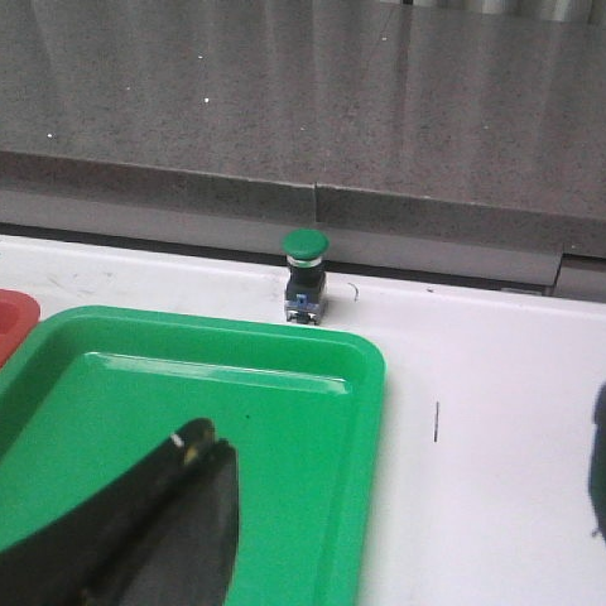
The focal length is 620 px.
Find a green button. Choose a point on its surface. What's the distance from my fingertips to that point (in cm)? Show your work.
Where the fingertips would meet: pixel (412, 459), depth ≈ 11.7 cm
Green button: pixel (303, 245), depth ≈ 50.0 cm
Forward = object depth − fingertip depth = 50.0 − 11.7 = 38.3 cm
Right of the fingertips ≈ -7.7 cm
Down from the fingertips ≈ -6.6 cm
Straight-line distance = √(forward² + right² + down²) = √(38.3² + (-7.7)² + (-6.6)²) = 39.6 cm
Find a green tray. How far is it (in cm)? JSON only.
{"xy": [104, 379], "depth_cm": 46.6}
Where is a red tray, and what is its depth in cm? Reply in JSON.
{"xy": [17, 308], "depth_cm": 47.8}
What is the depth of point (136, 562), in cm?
7.9
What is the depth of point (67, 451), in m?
0.414
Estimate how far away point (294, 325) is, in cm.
53.3
